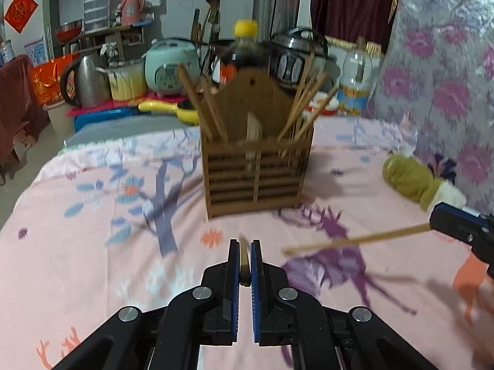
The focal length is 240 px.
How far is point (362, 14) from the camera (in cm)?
62.2
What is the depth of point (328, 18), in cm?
81.3
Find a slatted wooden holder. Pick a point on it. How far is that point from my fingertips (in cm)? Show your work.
Where the fingertips would meet: pixel (244, 249), depth ≈ 13.1 cm
Slatted wooden holder: pixel (247, 176), depth ≈ 31.5 cm
Forward = object depth - fingertip depth = 31.5 - 13.1 = 18.4 cm
Right of the fingertips ≈ 0.3 cm
Down from the fingertips ≈ -4.9 cm
Total distance = √(forward² + right² + down²) = √(18.4² + 0.3² + (-4.9)²) = 19.0 cm
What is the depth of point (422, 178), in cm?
36.2
